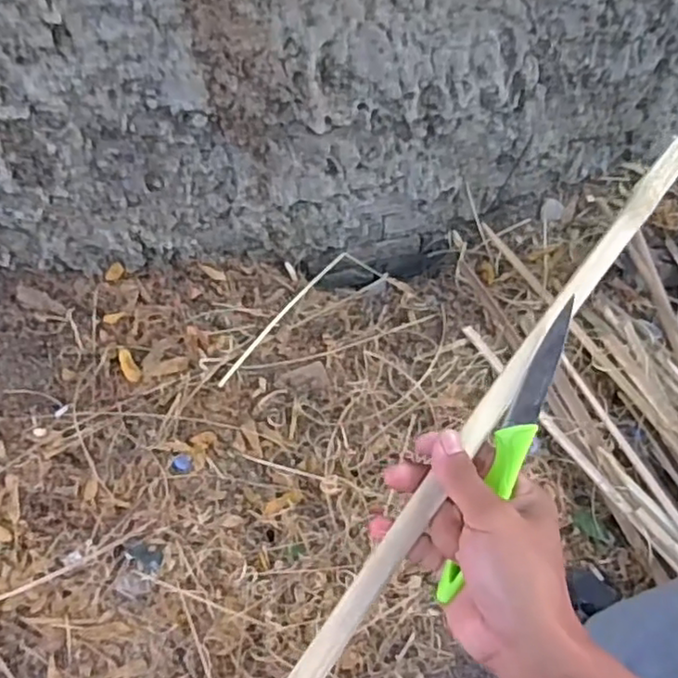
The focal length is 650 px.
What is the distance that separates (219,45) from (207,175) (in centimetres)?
19.0

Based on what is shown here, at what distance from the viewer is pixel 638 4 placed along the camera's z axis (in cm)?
88.6

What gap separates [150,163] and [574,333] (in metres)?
0.648

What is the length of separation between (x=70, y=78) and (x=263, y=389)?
45.4 cm

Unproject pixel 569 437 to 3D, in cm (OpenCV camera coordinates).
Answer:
(33.4, 14.6, 89.7)

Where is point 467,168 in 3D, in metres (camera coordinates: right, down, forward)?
(0.214, -0.263, 1.058)

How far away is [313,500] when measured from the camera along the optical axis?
904mm

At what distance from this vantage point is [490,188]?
1103 mm

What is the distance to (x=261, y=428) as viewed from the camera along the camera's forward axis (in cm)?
96.1

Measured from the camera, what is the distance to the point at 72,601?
0.855 meters

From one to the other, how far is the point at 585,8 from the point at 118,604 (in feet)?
3.249

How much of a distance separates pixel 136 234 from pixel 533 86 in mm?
620

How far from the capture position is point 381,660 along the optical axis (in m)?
0.794

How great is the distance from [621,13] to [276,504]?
816mm

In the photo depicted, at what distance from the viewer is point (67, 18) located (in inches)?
30.99

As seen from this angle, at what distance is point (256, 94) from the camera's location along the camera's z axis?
35.09 inches

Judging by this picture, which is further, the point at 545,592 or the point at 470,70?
the point at 470,70

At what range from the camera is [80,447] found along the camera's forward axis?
0.938m

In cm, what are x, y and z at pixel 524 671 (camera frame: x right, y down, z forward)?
(9.5, 17.1, 30.9)
